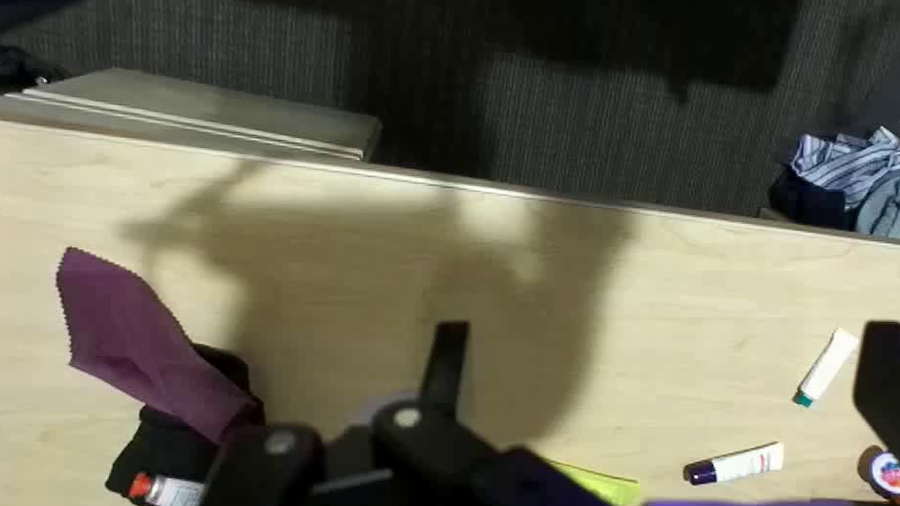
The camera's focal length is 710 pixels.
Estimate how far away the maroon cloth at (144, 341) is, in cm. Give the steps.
Actual size ≈ 15.5 cm
Endpoints: (61, 297), (260, 403)
Size in the image = √((260 - 61)² + (403 - 297)²) = 225 px
Depth = focal length · actual size / size in the image = 710 · 15.5 / 225 = 48.9 cm
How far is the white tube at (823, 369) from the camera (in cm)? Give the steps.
Actual size ≈ 7.0 cm
Endpoints: (799, 404), (849, 334)
Size in the image = √((849 - 799)² + (404 - 334)²) = 86 px
Depth = focal length · actual size / size in the image = 710 · 7.0 / 86 = 57.8 cm
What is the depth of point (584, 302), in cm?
54.0
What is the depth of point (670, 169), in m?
1.337
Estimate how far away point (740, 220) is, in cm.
53.7
